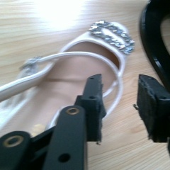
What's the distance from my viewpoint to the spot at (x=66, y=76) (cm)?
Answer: 19 centimeters from the camera.
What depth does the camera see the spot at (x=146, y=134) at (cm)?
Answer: About 19 centimeters from the camera.
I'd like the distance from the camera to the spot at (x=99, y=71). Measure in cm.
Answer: The camera is 21 centimeters from the spot at (x=99, y=71).
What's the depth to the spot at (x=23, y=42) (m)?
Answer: Approximately 0.20 meters.
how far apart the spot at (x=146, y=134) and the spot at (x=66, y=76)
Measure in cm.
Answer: It's about 13 centimeters.
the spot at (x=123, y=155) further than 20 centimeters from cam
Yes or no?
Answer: no
